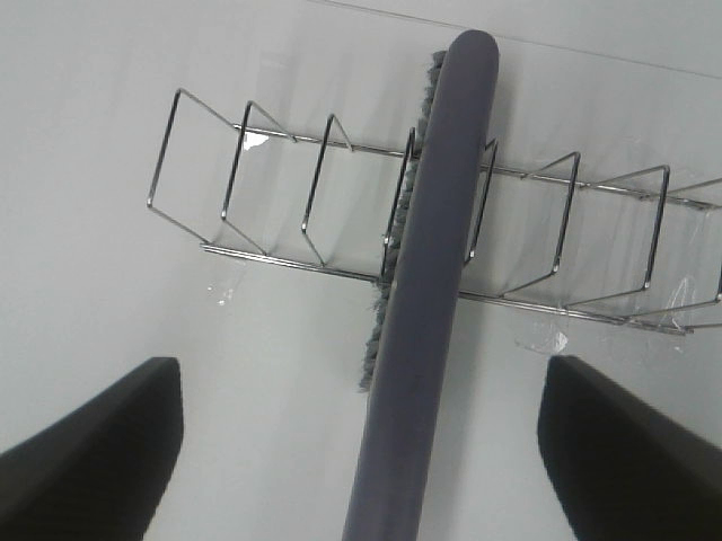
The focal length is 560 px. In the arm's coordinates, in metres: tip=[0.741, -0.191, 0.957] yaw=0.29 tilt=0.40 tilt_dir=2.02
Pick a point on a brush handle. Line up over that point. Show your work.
Brush handle: pixel (387, 496)
Going straight down, the gripper lands at: (376, 311)
Offset right in the picture ≈ 0.007 m
Offset up in the picture ≈ -0.066 m
Picture right, in the arm's axes = (cos(yaw), sin(yaw)) = (cos(0.29), sin(0.29)) = (0.958, 0.286)
Picture up, in the arm's axes = (-sin(yaw), cos(yaw)) = (-0.286, 0.958)
Move = offset right × picture right + offset up × picture up = 0.007 × (0.958, 0.286) + (-0.066) × (-0.286, 0.958) = (0.026, -0.061) m
New position = tip + move = (0.741, -0.191) + (0.026, -0.061) = (0.767, -0.252) m
Length of the move = √(0.026² + (-0.061)²) = 0.066 m
Lined up before moving (within 0.02 m)? 0.066 ≥ 0.02, so no
